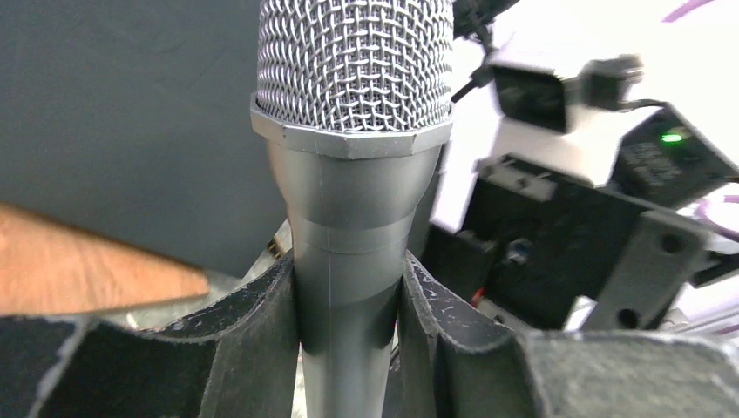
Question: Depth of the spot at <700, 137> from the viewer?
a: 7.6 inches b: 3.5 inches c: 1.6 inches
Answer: a

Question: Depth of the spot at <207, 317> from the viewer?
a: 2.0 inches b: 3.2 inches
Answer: b

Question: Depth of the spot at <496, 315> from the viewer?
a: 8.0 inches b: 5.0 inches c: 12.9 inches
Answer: a

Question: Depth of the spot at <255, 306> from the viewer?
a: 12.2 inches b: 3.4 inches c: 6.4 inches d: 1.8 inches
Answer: b

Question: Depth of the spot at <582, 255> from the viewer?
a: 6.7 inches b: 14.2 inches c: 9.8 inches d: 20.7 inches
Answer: a

